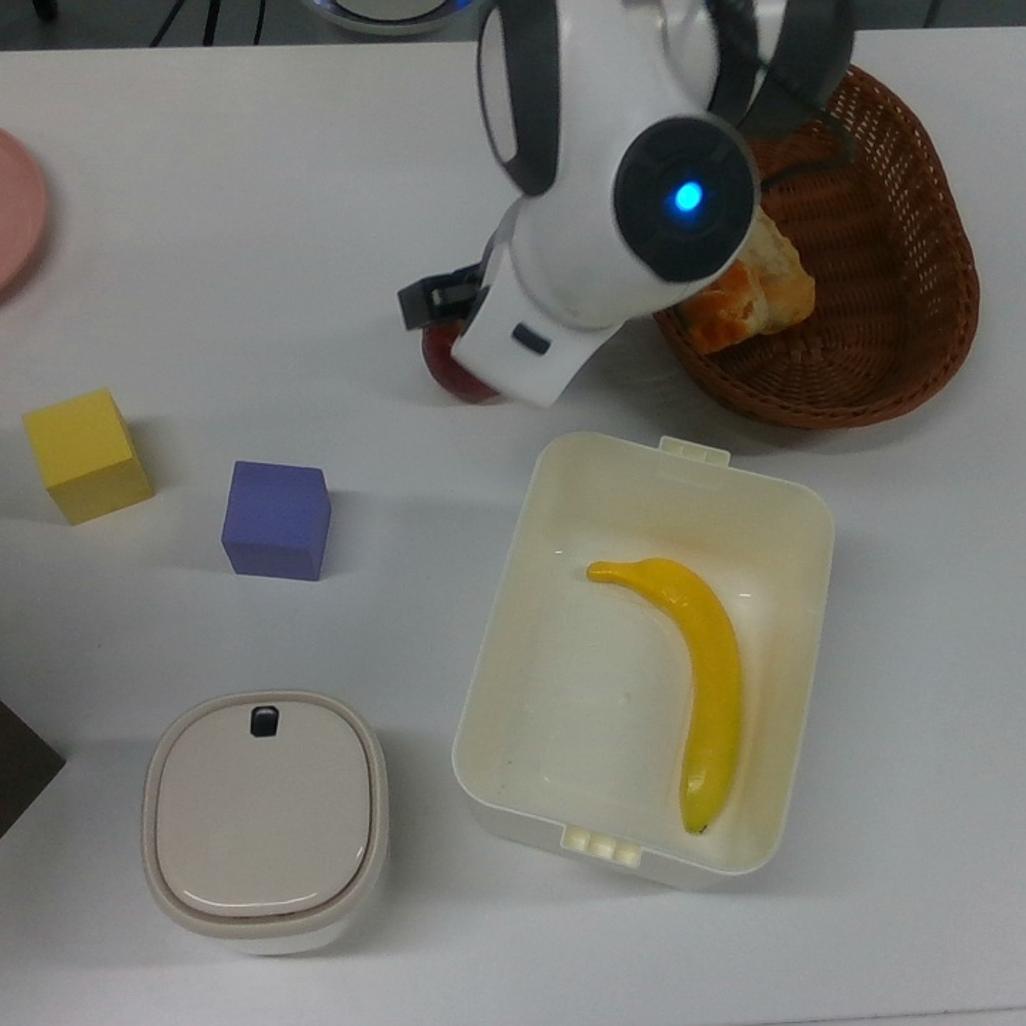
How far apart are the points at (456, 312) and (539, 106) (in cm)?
24.8
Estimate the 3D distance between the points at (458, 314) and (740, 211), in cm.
28.9
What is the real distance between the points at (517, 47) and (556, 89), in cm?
2.7
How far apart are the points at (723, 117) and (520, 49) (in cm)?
10.8
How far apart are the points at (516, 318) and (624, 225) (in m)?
0.142
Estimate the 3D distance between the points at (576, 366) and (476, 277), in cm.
11.2
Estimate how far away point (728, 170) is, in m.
0.556
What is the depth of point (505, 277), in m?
0.678
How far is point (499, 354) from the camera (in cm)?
68.9
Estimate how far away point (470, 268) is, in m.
0.807
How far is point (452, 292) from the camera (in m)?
0.780
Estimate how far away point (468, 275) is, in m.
0.783
